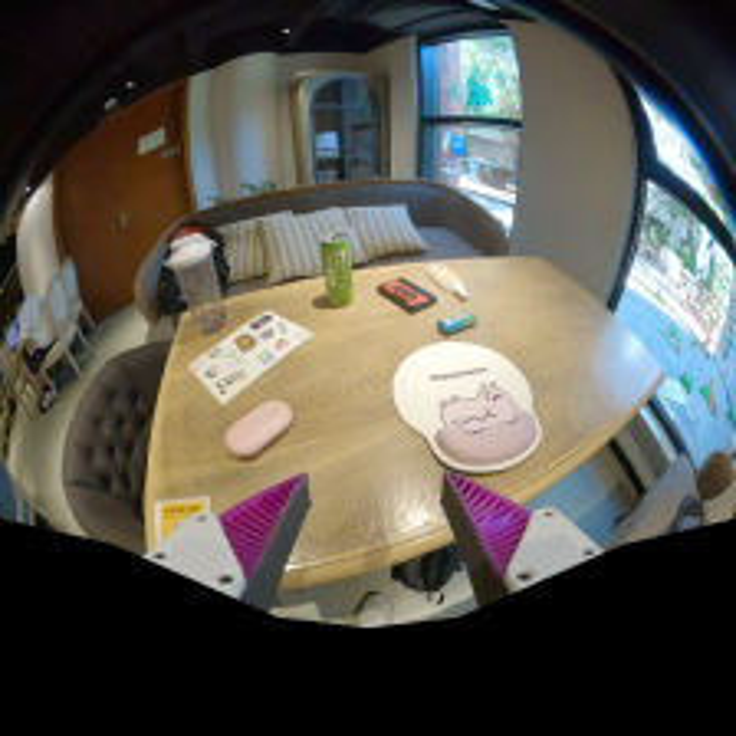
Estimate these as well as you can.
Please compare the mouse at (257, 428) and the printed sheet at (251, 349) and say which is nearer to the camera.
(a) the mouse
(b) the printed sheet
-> (a) the mouse
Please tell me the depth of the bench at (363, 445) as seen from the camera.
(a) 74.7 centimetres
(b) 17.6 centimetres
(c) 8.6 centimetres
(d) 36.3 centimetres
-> (d) 36.3 centimetres
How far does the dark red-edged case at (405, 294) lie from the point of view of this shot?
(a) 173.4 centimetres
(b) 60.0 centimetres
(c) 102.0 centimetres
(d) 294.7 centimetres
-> (b) 60.0 centimetres
